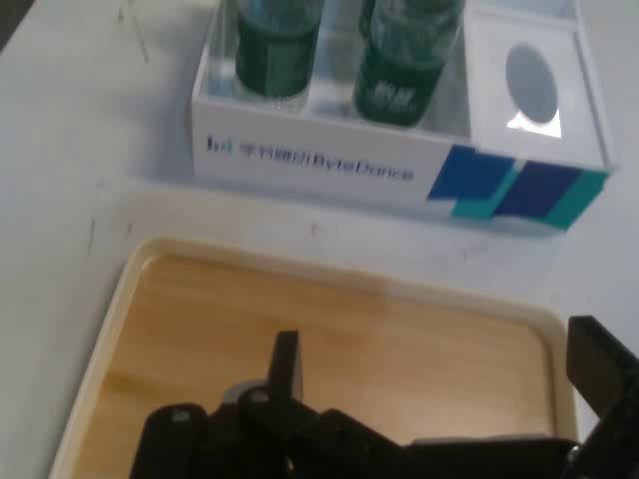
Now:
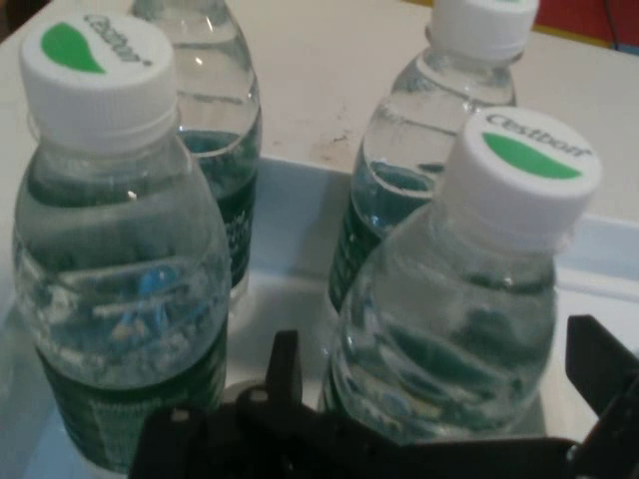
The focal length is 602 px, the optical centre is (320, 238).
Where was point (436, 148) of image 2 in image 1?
out of view
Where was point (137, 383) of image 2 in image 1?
[291, 35]
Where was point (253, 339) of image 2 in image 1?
[314, 63]
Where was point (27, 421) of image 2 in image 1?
[215, 86]
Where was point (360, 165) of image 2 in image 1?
out of view
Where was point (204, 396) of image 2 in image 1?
[311, 55]
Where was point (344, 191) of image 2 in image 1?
out of view
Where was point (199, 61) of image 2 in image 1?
out of view
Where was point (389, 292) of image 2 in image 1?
out of view
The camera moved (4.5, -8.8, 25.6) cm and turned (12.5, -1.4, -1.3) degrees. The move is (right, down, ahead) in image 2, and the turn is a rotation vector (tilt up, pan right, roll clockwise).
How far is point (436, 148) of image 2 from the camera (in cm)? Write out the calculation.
Same point in image 1: out of view, so can't triangulate
Depth ≈ 21.6 cm
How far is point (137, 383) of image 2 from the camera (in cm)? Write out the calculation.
Same point in image 1: (291, 35)
Lens distortion: small
Corrected for the turn = (291, 35) rotated by (-12.5, 1.4, 1.3) degrees = (310, 173)
Disparity in y = 173 − 383 = -210 px
Pixels from centre = 173 − 238 = -65 px
Depth = (focal length × move down − pixels from centre × move ahead) ÷ disparity = (602 × (-8.8) − (-65) × 25.6) ÷ (-210) = (-5297.6 − (-1664)) ÷ (-210) = -3633.6 ÷ (-210) = 17.3 cm
